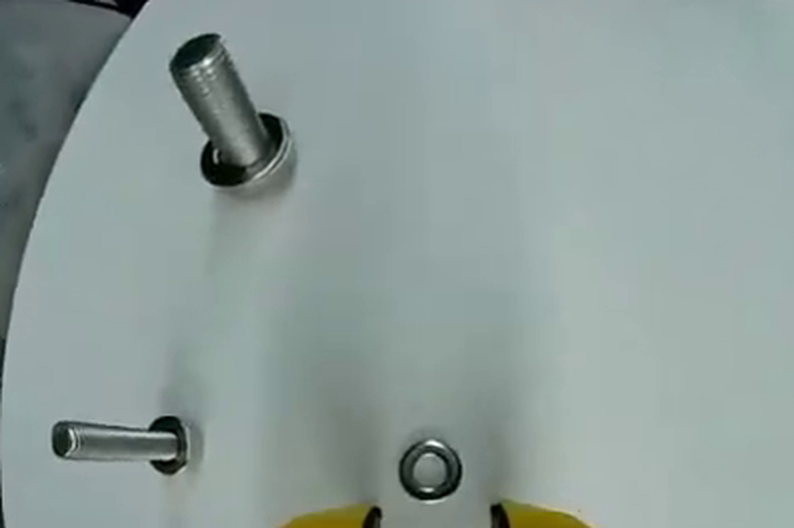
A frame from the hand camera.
[request] Estimate the small round silver washer located at (x=419, y=459)'s real width, not how big it looks in the image. (in inches)
[reply] Around 0.8 in, I'd say.
[request] Guess how far the small round silver washer located at (x=419, y=459) is from the lens. (in inches)
[reply] Somewhere near 5.2 in.
